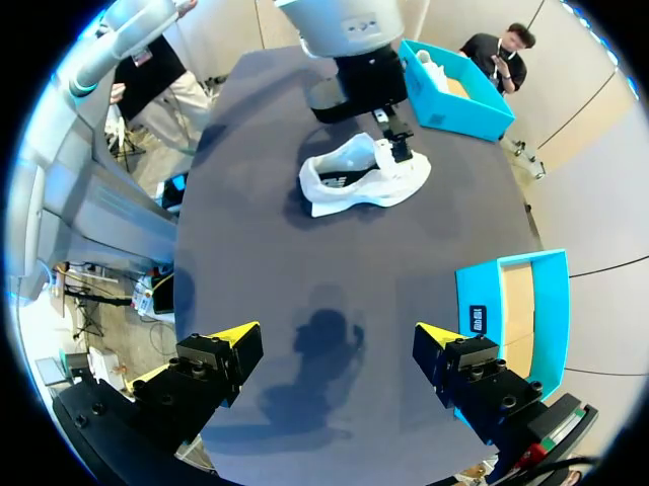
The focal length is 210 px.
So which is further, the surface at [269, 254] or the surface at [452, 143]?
the surface at [452, 143]

